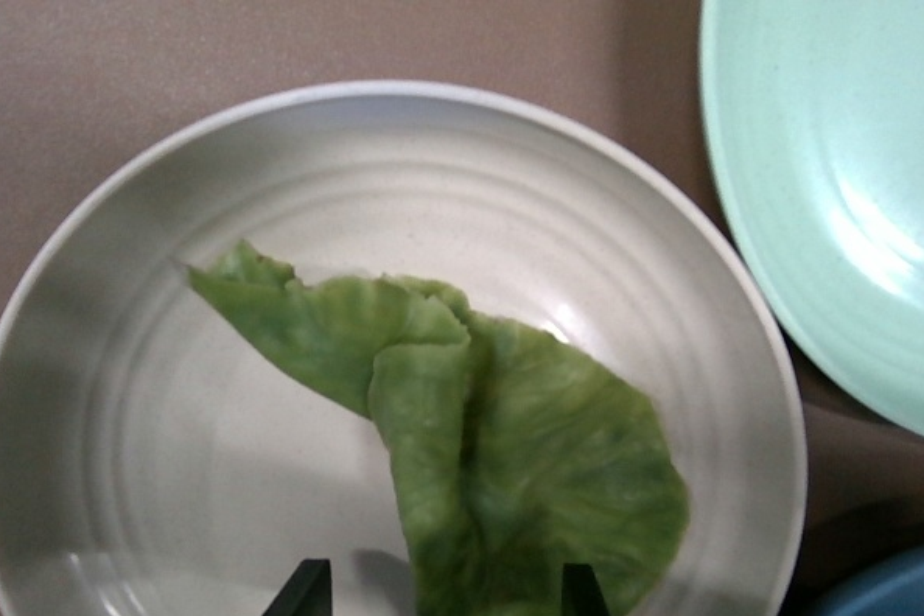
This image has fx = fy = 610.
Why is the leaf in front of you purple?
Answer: The leaf isn't purple; it's green.
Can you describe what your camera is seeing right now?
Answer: I see a folded green leaf lying on an off-white plate, with part of a mint-green plate and the edge of something blue beside it on a brownish surface.
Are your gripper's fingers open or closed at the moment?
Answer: They are open.
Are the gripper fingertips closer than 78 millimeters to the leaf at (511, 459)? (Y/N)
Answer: Y
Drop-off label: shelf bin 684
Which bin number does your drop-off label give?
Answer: The label gives bin 684.
